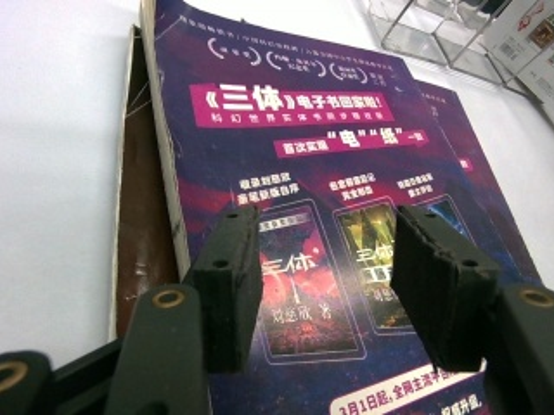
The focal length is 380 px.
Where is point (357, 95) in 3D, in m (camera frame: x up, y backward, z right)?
(0.068, -0.227, 0.050)

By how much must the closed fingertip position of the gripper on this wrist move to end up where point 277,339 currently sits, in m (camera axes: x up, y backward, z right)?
(-0.041, -0.022, -0.016)

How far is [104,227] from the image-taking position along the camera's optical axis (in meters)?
0.149

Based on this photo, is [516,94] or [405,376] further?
[516,94]

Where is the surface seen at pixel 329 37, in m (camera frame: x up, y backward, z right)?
(0.133, -0.289, 0.042)

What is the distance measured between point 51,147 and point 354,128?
0.147m

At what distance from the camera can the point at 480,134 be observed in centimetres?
30.9

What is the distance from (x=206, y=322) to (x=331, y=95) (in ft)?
0.569

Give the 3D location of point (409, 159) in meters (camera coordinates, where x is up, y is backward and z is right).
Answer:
(0.028, -0.217, 0.078)

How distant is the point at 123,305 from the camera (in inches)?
5.17

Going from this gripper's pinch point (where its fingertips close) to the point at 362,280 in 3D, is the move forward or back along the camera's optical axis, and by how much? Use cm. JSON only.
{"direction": "forward", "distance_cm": 4.8}

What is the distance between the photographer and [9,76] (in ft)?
0.540

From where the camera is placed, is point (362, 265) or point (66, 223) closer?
point (66, 223)

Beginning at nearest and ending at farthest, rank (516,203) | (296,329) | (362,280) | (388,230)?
(296,329) < (362,280) < (388,230) < (516,203)

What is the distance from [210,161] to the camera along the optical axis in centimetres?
15.9

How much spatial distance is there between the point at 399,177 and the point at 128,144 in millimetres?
138

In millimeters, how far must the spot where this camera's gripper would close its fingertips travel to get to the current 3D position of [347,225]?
63

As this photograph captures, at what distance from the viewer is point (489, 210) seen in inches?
9.24

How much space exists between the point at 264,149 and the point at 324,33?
0.536 feet

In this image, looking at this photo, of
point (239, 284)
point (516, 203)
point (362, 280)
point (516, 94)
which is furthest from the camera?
point (516, 94)

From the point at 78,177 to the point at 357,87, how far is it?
0.538 ft

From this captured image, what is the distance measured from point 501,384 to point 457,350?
1.1 cm

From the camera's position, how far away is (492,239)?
0.214 meters

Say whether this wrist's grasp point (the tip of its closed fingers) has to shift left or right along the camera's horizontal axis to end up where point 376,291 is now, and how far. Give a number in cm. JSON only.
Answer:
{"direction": "right", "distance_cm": 2.7}

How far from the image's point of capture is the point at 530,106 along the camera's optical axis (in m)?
0.389

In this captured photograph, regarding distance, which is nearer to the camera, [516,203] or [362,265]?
[362,265]

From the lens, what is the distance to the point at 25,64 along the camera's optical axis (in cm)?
17.1
